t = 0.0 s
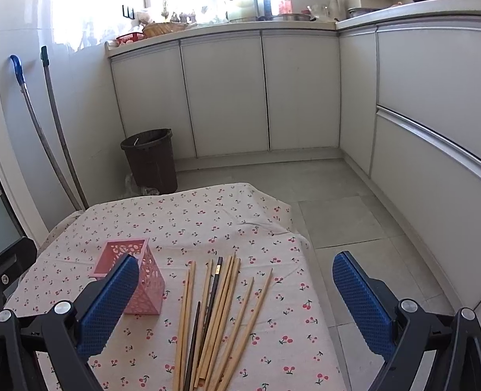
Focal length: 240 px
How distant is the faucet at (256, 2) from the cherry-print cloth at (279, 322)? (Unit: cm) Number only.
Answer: 164.8
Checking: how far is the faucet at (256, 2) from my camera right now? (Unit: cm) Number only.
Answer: 117.9
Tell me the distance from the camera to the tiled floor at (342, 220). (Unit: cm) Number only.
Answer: 87.8
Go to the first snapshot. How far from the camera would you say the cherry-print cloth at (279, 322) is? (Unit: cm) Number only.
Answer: 30.2
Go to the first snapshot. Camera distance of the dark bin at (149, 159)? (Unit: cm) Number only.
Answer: 102.4
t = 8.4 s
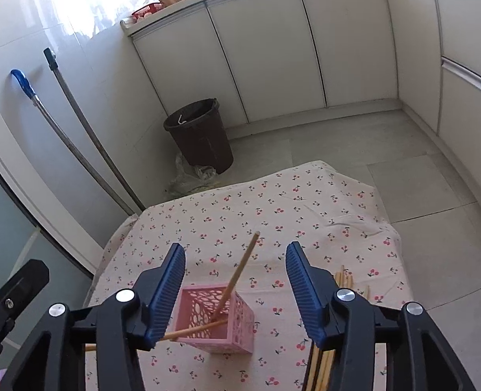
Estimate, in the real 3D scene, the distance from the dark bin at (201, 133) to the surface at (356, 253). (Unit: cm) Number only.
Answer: 76.6
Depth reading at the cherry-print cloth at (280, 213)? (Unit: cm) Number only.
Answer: 45.9
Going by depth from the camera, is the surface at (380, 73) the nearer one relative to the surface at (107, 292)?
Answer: nope
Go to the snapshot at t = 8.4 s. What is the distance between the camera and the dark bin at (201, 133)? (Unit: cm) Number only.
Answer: 94.7
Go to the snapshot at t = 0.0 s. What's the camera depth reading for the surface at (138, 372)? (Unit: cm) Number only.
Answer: 23.9
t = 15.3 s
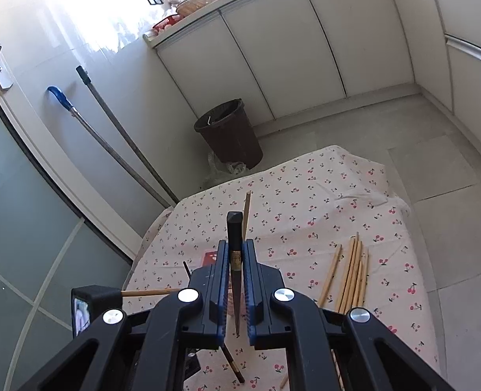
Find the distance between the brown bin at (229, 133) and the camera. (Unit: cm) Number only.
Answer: 103.4
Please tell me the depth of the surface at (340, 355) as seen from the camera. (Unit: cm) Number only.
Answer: 6.3
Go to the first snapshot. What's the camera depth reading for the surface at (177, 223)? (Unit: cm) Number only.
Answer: 51.4
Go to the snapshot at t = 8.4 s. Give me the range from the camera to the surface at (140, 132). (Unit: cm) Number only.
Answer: 96.2
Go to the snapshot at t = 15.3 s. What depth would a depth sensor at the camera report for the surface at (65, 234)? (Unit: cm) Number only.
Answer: 46.2
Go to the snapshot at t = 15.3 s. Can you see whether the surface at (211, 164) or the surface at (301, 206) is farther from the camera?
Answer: surface at (211, 164)
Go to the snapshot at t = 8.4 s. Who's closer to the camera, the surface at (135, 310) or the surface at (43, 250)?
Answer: surface at (135, 310)
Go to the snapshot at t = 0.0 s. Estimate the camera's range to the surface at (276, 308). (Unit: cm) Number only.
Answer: 32.5
